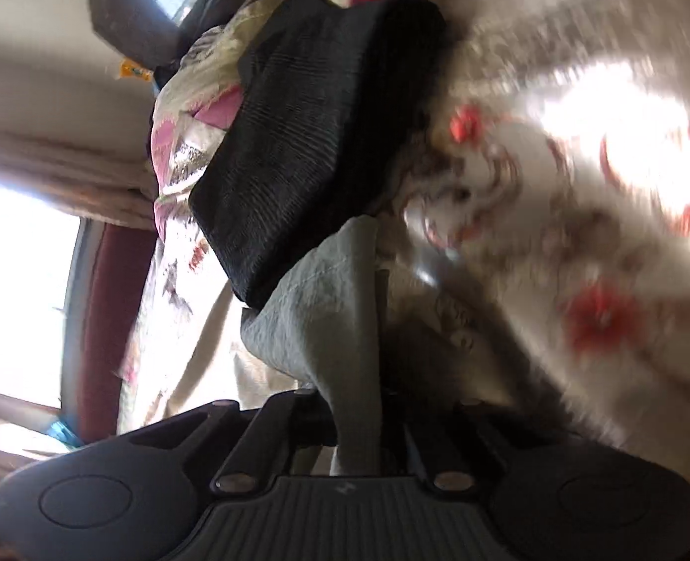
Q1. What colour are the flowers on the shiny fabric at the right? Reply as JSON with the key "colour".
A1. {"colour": "red"}

Q2. Quick one: the folded black garment located at (x=310, y=151) nearer the lens than pixel (x=262, y=148)?
A2. Yep.

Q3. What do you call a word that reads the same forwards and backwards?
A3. A word that reads the same in both directions is called a palindrome.

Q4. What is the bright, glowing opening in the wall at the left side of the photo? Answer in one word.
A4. Window

Q5. Is the distance from the camera to pixel (x=150, y=442) greater than the distance to pixel (x=68, y=331)?
A5. Nope.

Q6. Which of pixel (x=81, y=348) and pixel (x=431, y=432) is at the greater distance from the camera?
A6. Pixel (x=81, y=348).

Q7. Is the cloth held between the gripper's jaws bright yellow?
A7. No, it's grey.

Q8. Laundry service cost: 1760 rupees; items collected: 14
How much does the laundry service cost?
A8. The laundry service costs 1760 rupees.

Q9. camera to pixel (x=143, y=289) distance pls
(in cm)
A9. 191.9 cm.

